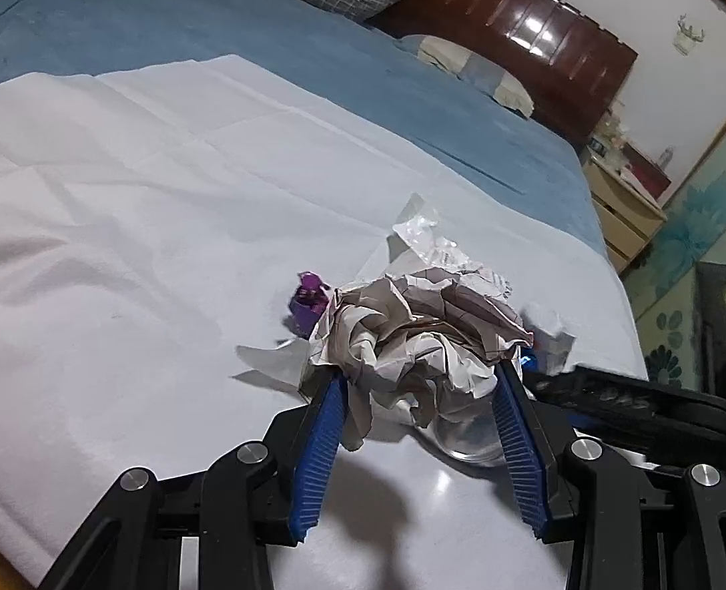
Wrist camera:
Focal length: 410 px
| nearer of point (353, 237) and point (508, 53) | point (353, 237) |
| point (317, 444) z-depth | 90 mm |
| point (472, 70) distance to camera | 1505 mm |
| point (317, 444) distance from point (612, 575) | 67 mm |
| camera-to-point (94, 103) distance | 360 mm |
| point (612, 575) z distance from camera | 41 mm |
